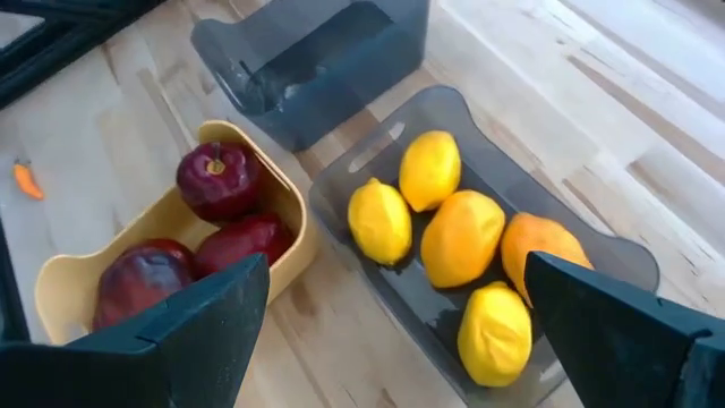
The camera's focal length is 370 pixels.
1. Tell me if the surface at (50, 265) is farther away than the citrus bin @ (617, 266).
Yes.
